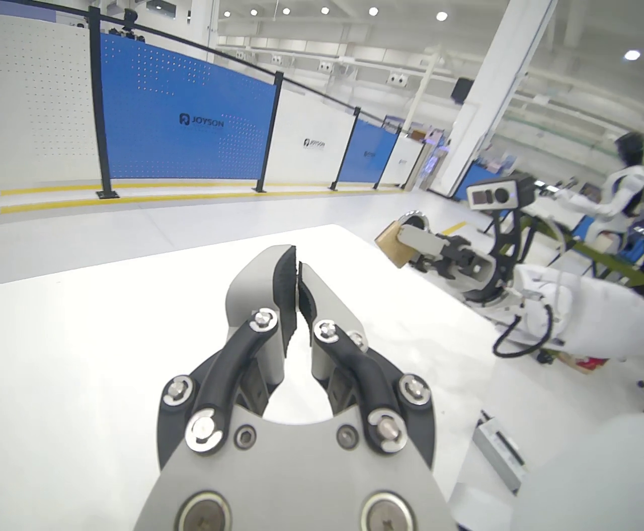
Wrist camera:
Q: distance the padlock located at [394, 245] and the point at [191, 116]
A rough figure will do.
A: ~2.2m
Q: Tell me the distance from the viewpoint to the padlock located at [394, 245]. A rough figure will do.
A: ~0.3m
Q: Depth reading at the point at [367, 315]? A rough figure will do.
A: ~0.5m
